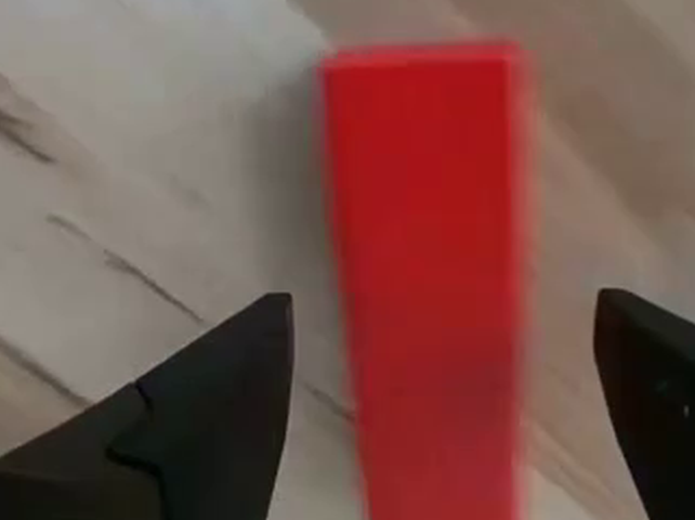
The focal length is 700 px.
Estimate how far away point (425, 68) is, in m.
0.100
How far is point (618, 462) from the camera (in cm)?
13.4
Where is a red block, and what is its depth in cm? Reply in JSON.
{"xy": [423, 100], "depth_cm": 10.1}
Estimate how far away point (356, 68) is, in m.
0.100
